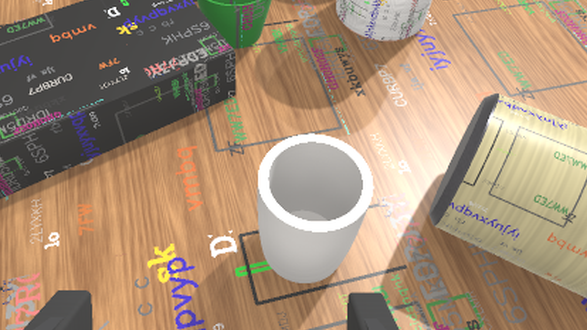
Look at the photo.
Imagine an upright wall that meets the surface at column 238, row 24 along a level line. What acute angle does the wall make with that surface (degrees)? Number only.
12
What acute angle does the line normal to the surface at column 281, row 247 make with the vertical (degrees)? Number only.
88
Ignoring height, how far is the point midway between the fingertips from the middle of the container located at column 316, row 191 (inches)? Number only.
3.1
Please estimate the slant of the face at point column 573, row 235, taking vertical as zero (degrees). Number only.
32
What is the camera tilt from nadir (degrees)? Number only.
35
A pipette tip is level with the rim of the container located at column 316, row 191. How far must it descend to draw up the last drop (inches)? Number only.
2.3
